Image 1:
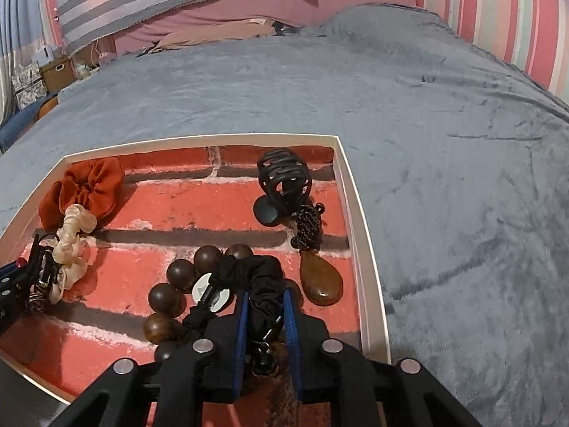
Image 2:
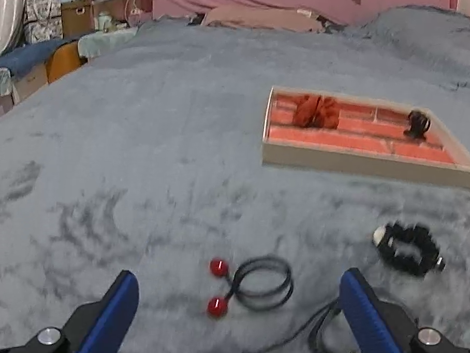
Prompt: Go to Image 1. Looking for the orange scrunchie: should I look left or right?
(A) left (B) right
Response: A

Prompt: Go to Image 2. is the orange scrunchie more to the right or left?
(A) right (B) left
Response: A

